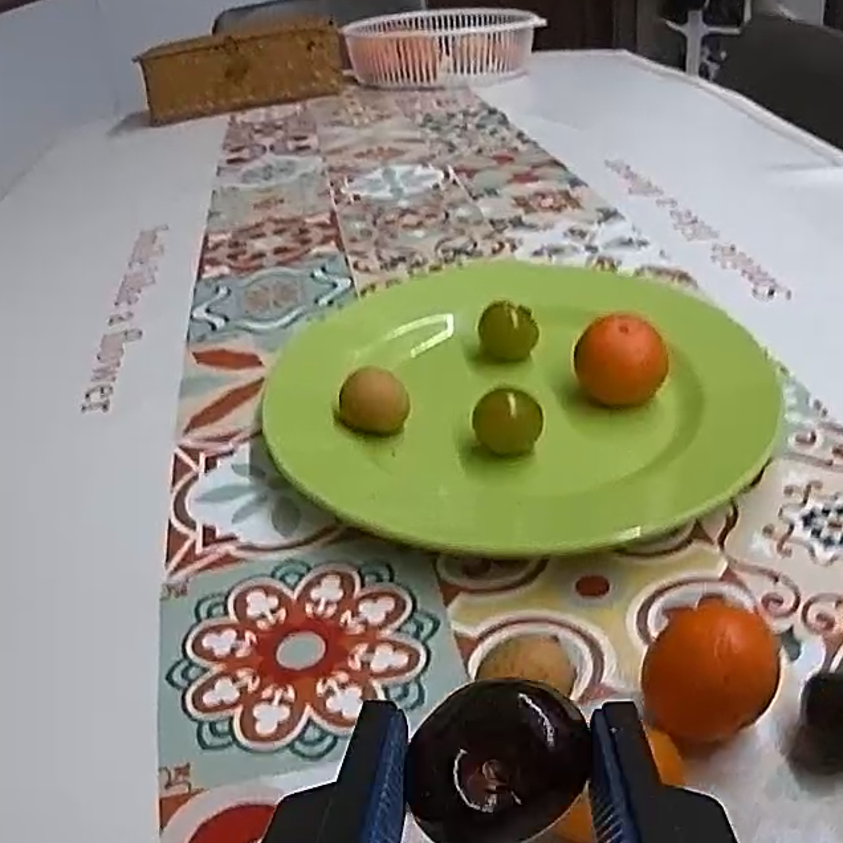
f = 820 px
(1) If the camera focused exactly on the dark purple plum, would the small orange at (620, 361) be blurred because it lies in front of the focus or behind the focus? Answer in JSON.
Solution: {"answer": "behind the focus"}
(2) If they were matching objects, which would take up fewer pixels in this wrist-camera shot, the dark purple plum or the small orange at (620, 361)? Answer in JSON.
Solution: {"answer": "the small orange"}
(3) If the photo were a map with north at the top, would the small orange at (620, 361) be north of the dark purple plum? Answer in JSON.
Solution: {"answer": "yes"}
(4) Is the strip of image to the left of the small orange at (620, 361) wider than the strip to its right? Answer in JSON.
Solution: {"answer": "yes"}
